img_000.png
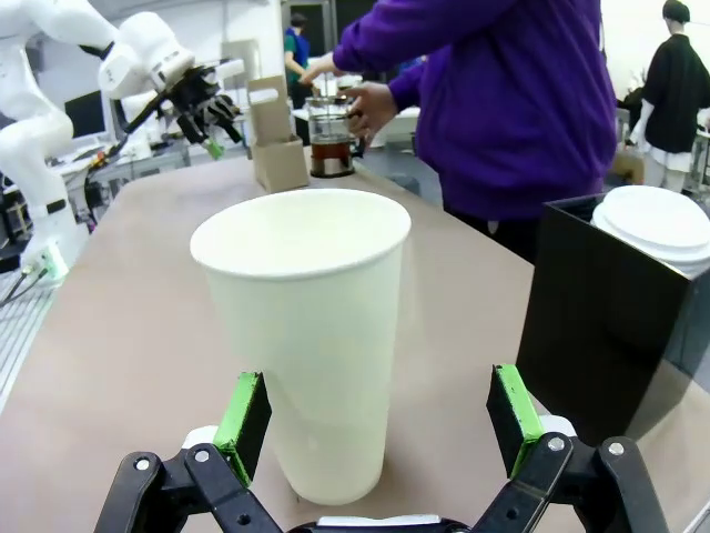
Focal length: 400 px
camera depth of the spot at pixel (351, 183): 0.77 m
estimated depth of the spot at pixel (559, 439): 0.09 m
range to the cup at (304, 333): 0.14 m
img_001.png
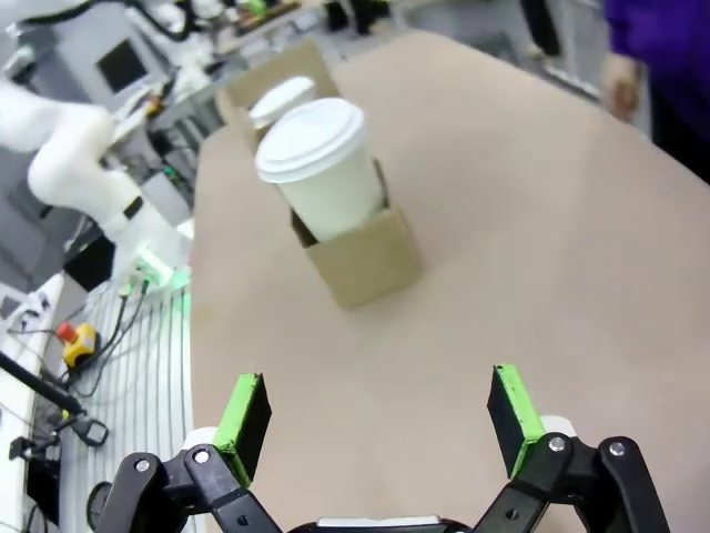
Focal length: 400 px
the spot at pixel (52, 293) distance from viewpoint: 0.83 m
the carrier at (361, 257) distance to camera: 0.35 m
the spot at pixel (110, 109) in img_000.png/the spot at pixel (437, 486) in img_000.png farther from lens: the spot at pixel (110, 109) in img_000.png
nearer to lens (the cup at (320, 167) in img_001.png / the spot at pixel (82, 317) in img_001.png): the cup at (320, 167) in img_001.png
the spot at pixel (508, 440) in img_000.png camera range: 0.11 m
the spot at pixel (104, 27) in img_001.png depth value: 4.26 m
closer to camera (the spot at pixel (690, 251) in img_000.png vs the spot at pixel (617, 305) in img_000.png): the spot at pixel (690, 251) in img_000.png
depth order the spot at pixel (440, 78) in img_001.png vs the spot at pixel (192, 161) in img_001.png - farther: the spot at pixel (192, 161) in img_001.png
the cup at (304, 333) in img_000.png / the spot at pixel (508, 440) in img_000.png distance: 0.08 m
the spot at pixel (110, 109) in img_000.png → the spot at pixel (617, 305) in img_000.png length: 3.29 m
